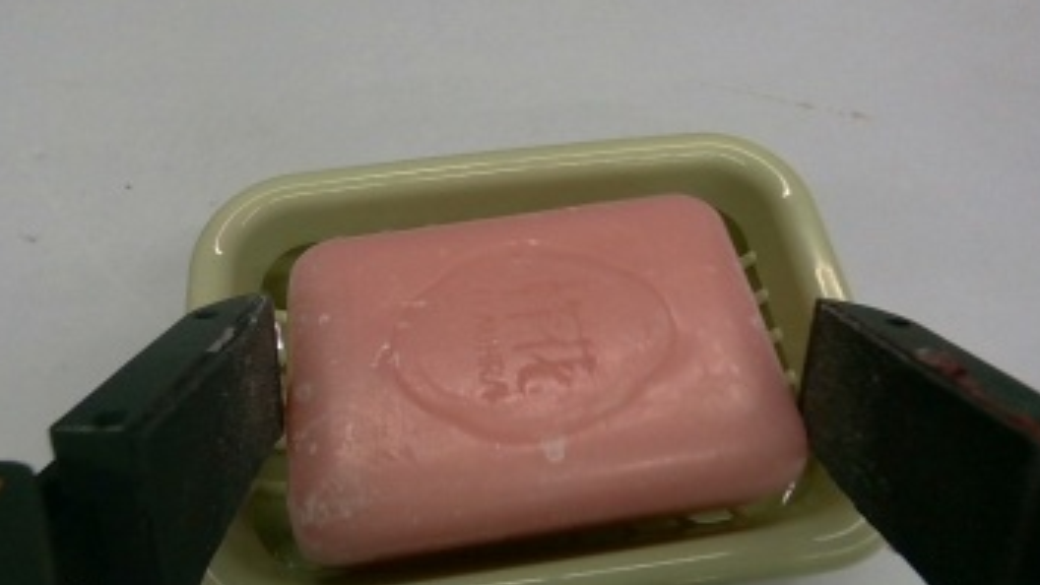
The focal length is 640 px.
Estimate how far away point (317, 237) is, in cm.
13.4
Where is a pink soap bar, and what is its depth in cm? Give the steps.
Position in the image: (539, 391)
Opposite edges: (507, 219), (555, 528)
Size in pixels = √((555 − 507)² + (528 − 219)²) = 313 px
Physical size ≈ 5.0 cm
Distance from the camera = focal length × physical size / size in pixels = 640 × 5.0 / 313 = 10.2 cm
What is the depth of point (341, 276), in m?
0.105
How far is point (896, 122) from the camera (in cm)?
17.4
